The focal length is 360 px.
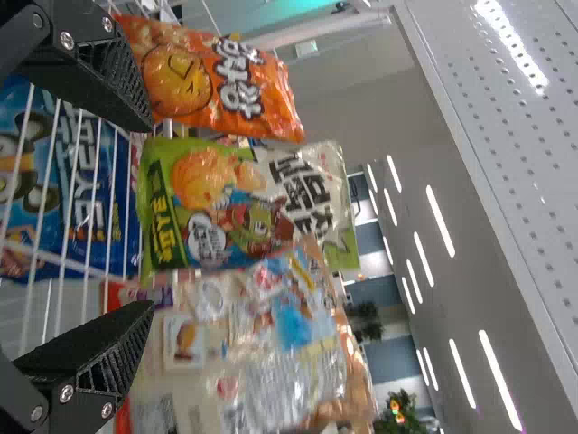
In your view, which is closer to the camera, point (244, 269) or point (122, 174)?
point (244, 269)

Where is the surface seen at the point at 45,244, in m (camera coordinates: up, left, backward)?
(-0.029, 0.245, -0.349)

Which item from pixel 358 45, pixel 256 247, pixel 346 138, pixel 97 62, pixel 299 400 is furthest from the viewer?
pixel 346 138

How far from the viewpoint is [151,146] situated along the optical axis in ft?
1.28

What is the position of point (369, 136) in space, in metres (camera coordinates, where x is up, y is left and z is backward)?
(0.502, -0.493, -2.289)

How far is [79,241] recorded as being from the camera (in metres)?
0.36

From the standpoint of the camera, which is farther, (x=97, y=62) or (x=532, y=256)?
(x=532, y=256)

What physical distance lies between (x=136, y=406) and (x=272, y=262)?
5.91 inches

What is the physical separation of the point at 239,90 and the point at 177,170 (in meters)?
0.12

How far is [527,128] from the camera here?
37.3cm

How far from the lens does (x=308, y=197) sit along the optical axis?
0.38m

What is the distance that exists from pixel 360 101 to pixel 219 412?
1937 millimetres

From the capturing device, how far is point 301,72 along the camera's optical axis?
191.8 centimetres

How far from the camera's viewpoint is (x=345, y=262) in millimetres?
382

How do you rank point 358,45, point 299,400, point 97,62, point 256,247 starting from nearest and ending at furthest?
point 97,62 → point 299,400 → point 256,247 → point 358,45

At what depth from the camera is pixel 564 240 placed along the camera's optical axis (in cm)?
32.6

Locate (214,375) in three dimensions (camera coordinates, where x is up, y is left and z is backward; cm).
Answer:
(-11.8, 5.7, -25.9)

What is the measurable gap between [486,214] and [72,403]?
0.37 metres

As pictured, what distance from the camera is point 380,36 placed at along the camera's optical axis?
186.7cm

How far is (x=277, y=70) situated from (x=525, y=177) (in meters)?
0.31

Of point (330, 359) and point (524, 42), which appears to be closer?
point (330, 359)

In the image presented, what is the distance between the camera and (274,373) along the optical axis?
0.892ft

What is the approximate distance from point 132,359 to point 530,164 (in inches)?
15.49
